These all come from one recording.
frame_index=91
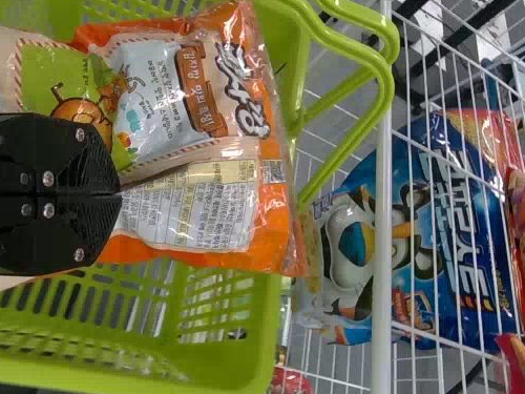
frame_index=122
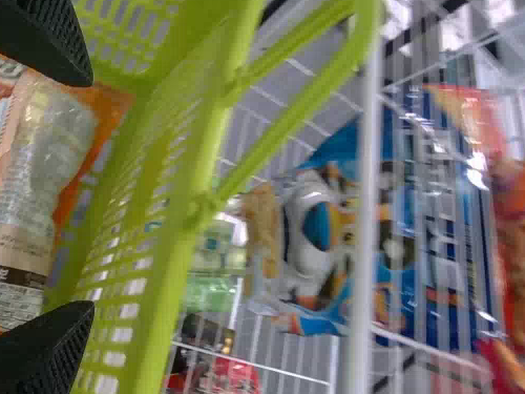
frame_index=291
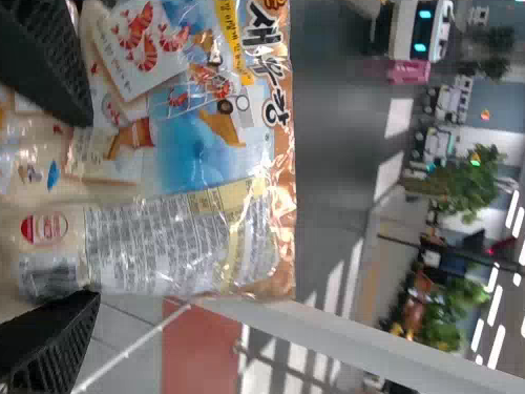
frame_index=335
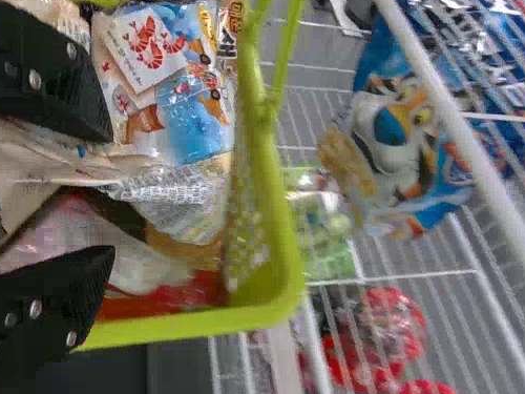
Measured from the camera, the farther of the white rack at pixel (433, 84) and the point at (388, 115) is the point at (388, 115).
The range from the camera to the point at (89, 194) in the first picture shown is 15.2cm.
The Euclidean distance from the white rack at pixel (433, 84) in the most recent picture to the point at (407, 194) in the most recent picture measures 22.4cm.
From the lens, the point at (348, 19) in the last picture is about 214.8cm away.
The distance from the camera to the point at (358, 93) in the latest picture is 52.7cm.
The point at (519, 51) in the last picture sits 40.2cm from the camera.
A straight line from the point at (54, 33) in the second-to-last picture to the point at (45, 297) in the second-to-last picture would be 9.0cm long.
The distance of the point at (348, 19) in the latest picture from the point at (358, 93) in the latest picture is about 183.6cm.
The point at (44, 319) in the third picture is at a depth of 13.5cm.
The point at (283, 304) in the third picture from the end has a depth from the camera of 45.4cm.
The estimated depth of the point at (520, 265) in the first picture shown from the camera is 35.4cm.
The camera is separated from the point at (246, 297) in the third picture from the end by 50.3cm.
